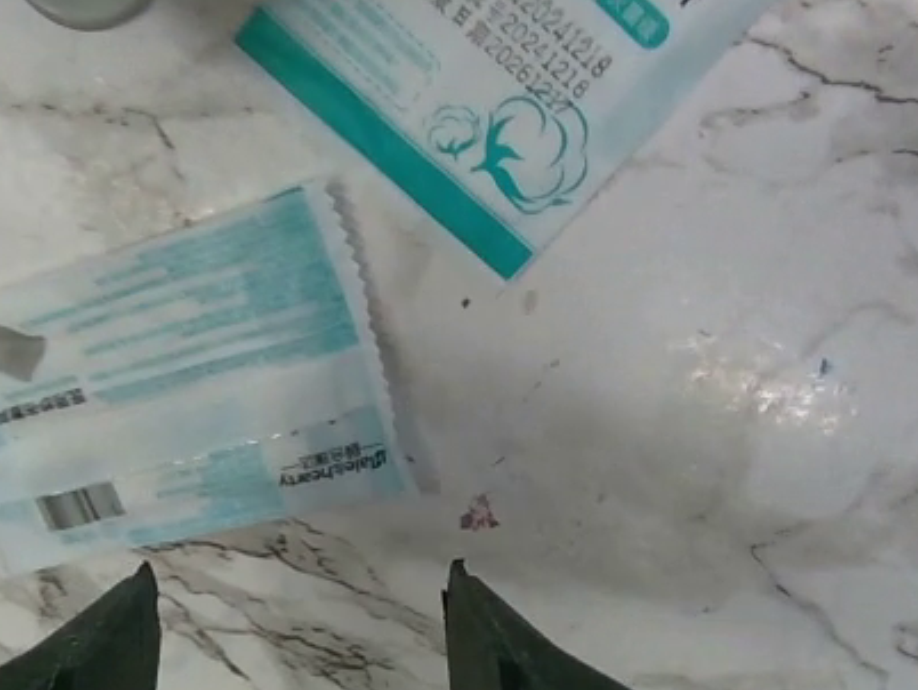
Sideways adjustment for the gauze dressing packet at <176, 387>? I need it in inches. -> 1.0 in to the left
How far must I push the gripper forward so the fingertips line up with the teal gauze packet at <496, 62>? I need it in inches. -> 2.1 in
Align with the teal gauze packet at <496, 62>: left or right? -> right
